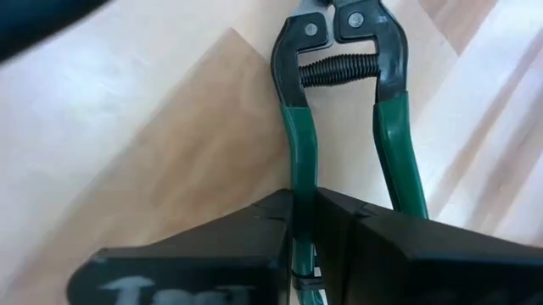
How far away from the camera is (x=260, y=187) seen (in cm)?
11.2

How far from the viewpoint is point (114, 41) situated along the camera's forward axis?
9.1 cm

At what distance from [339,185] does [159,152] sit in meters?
0.077

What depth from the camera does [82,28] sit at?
0.087 m

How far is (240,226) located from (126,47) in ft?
0.250

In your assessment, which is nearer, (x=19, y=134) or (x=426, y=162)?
(x=19, y=134)

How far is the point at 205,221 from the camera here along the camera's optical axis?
0.345 ft

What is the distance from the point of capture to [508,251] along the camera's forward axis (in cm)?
4.2

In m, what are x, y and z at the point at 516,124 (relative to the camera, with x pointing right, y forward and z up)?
(0.148, 0.165, 0.019)

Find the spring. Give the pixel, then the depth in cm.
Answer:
[339,69], 9.3 cm

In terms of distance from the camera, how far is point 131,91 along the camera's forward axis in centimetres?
9.3

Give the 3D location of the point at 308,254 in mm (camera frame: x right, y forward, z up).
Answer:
(13, 99, -36)

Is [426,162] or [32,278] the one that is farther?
[426,162]

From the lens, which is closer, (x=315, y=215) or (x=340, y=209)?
(x=340, y=209)

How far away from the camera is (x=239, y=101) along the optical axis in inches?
4.20

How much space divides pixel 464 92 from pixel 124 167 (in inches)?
6.66

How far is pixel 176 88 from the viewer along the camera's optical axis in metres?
0.098

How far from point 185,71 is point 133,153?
1.35 inches
